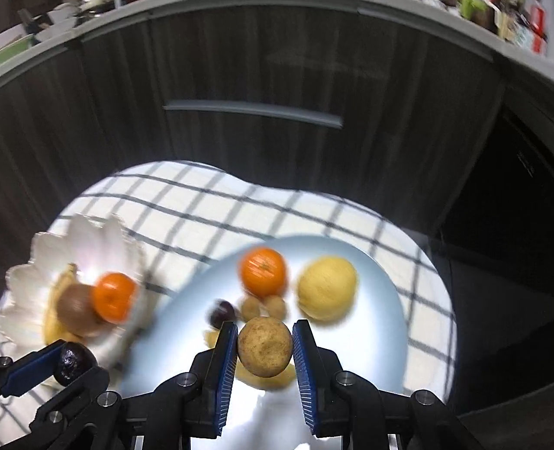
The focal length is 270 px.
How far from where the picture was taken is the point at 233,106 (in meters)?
0.76

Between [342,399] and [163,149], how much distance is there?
3.472 feet

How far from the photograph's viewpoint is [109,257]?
0.884 feet

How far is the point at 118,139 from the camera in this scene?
0.96 metres

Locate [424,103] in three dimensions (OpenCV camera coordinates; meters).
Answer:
(0.385, -0.330, 0.569)

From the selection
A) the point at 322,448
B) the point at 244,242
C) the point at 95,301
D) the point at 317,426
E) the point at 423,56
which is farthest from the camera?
the point at 423,56

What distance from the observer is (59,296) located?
0.19 metres

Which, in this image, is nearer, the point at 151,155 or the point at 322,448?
the point at 322,448

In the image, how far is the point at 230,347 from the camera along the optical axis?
0.10m

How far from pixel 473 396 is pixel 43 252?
2.449 feet

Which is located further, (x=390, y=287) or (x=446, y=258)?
(x=446, y=258)

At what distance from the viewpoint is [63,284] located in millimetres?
226

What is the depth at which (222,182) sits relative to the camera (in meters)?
0.40

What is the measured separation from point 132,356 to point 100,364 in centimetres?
4.0

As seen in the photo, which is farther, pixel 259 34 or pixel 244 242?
pixel 259 34

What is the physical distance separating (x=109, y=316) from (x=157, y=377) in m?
0.07

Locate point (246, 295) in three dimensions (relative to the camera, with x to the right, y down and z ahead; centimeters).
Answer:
(-3.1, 7.1, 26.1)

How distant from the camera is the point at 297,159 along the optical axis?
83.5 cm

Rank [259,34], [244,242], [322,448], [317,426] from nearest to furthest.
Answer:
[317,426], [322,448], [244,242], [259,34]

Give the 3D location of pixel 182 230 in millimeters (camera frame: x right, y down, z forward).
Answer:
(-120, 5, 328)

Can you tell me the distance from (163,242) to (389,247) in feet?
0.93

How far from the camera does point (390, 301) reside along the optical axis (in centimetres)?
24.1

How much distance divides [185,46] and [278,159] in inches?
18.86
